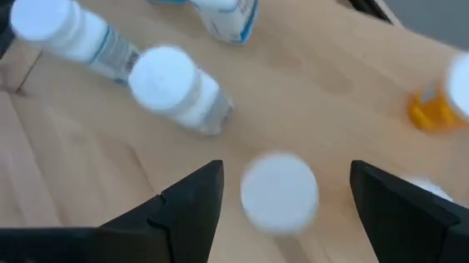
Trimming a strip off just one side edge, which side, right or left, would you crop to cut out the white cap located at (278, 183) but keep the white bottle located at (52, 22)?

right

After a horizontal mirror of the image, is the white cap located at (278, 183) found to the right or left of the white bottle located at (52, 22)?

left

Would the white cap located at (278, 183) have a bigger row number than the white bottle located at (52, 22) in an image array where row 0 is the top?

yes

